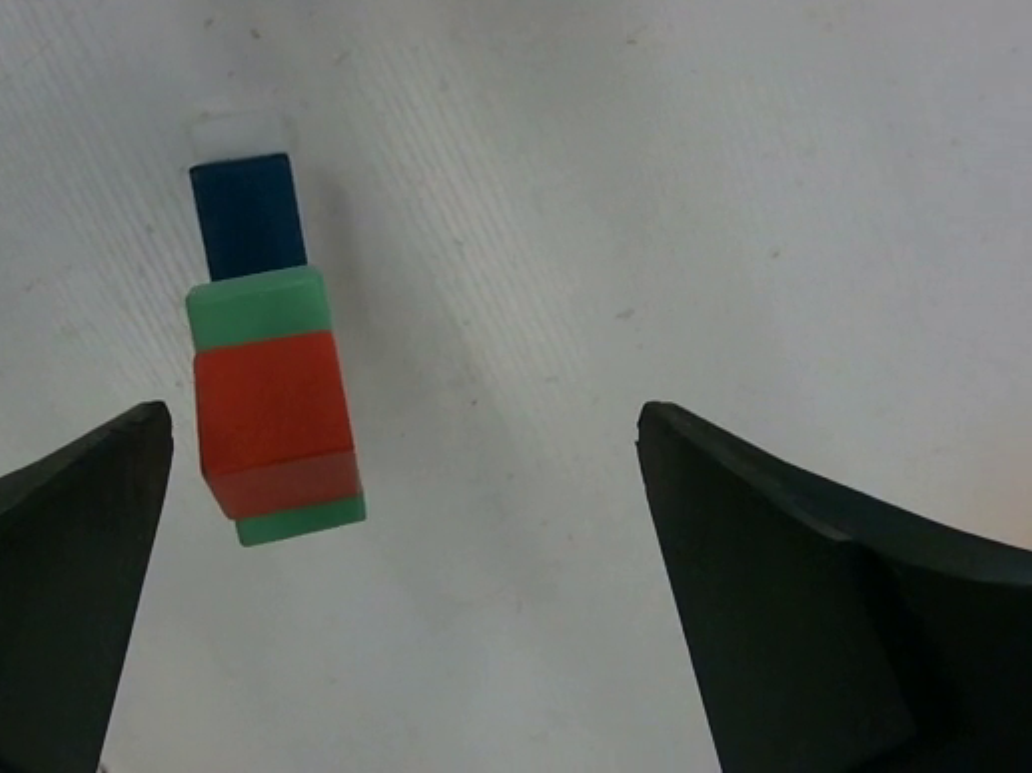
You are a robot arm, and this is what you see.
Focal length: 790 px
**If the picture were flipped upside down, would the green block located at x=268, y=304 be below the red block located at x=276, y=442?**
yes

**Suppose the image is mirrored across its vertical midline. Is the green block located at x=268, y=304 then left or right of centre?**
right

**Suppose the right side of the image were blacked out. Would the green block located at x=268, y=304 be hidden?**
no

